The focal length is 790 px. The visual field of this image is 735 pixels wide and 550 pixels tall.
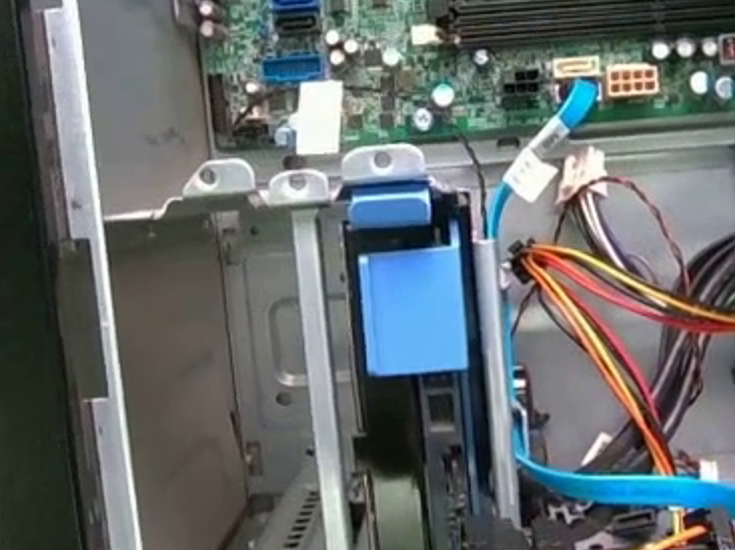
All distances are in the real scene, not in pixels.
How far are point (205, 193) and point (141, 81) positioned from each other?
0.353ft

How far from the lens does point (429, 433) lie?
0.174m

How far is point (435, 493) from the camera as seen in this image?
0.176m

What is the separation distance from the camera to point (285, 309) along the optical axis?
0.330m

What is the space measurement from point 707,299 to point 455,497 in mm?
132

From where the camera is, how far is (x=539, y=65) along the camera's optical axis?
11.46 inches

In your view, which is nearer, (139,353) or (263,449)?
(139,353)

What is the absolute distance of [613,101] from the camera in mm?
292

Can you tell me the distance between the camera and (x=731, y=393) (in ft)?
1.030

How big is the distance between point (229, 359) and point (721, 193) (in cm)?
20.8

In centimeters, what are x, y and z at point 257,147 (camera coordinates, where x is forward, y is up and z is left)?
(31.2, 5.0, 4.2)

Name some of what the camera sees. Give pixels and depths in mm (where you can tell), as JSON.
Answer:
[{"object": "flat blue cable", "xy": [671, 485]}, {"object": "disk", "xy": [413, 309], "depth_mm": 167}]

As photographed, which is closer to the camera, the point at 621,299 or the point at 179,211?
the point at 179,211

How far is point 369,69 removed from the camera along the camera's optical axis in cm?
30.0

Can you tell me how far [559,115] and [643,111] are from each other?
0.215 feet

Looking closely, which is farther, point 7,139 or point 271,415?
point 271,415

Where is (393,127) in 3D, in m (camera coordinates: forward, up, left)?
(0.302, 0.057, -0.010)

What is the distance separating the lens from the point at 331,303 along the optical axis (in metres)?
0.176
